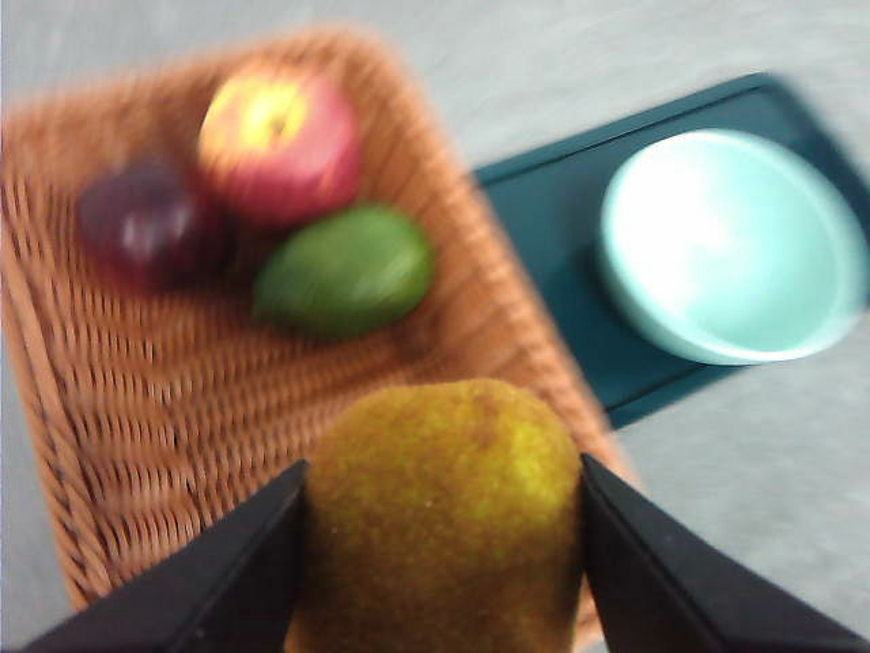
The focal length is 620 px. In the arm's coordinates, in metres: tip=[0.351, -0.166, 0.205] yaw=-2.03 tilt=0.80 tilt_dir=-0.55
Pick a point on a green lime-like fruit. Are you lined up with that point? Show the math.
Green lime-like fruit: at (355, 271)
Going straight down, the gripper lands at: (450, 475)
Gap right in the picture ~ -0.029 m
Gap up in the picture ~ 0.107 m
Picture right, in the arm's axes = (cos(yaw), sin(yaw)) = (cos(-2.03), sin(-2.03)) = (-0.443, -0.896)
Picture up, in the arm's axes = (-sin(yaw), cos(yaw)) = (0.896, -0.443)
Move = gap right * picture right + gap up * picture up = -0.029 * (-0.443, -0.896) + 0.107 * (0.896, -0.443) = (0.109, -0.021) m
New position = tip + move = (0.351, -0.166) + (0.109, -0.021) = (0.460, -0.187) m
Length of the move = sqrt(0.109**2 + (-0.021)**2) = 0.111 m
Lined up (within 0.02 m)? 0.111 >= 0.02, so no
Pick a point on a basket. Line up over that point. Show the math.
Basket: at (167, 404)
Going straight down, the gripper lands at: (450, 475)
Gap right in the picture ~ -0.111 m
Gap up in the picture ~ 0.062 m
Picture right, in the arm's axes = (cos(yaw), sin(yaw)) = (cos(-2.03), sin(-2.03)) = (-0.443, -0.896)
Picture up, in the arm's axes = (-sin(yaw), cos(yaw)) = (0.896, -0.443)
Move = gap right * picture right + gap up * picture up = -0.111 * (-0.443, -0.896) + 0.062 * (0.896, -0.443) = (0.105, 0.072) m
New position = tip + move = (0.351, -0.166) + (0.105, 0.072) = (0.456, -0.094) m
Length of the move = sqrt(0.105**2 + 0.072**2) = 0.127 m
Lined up to begin with (within 0.02 m)? 0.127 >= 0.02, so no
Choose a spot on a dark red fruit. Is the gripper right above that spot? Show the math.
Dark red fruit: at (152, 230)
Going straight down, the gripper lands at: (450, 475)
Gap right in the picture ~ -0.109 m
Gap up in the picture ~ 0.118 m
Picture right, in the arm's axes = (cos(yaw), sin(yaw)) = (cos(-2.03), sin(-2.03)) = (-0.443, -0.896)
Picture up, in the arm's axes = (-sin(yaw), cos(yaw)) = (0.896, -0.443)
Move = gap right * picture right + gap up * picture up = -0.109 * (-0.443, -0.896) + 0.118 * (0.896, -0.443) = (0.154, 0.045) m
New position = tip + move = (0.351, -0.166) + (0.154, 0.045) = (0.505, -0.121) m
Length of the move = sqrt(0.154**2 + 0.045**2) = 0.160 m
Lined up (within 0.02 m)? 0.160 >= 0.02, so no
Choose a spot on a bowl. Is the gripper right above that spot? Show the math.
Bowl: at (732, 248)
Going straight down, the gripper lands at: (450, 475)
Gap right in the picture ~ 0.176 m
Gap up in the picture ~ 0.163 m
Picture right, in the arm's axes = (cos(yaw), sin(yaw)) = (cos(-2.03), sin(-2.03)) = (-0.443, -0.896)
Picture up, in the arm's axes = (-sin(yaw), cos(yaw)) = (0.896, -0.443)
Move = gap right * picture right + gap up * picture up = 0.176 * (-0.443, -0.896) + 0.163 * (0.896, -0.443) = (0.068, -0.230) m
New position = tip + move = (0.351, -0.166) + (0.068, -0.230) = (0.419, -0.396) m
Length of the move = sqrt(0.068**2 + (-0.230)**2) = 0.240 m
Lined up (within 0.02 m)? 0.240 >= 0.02, so no
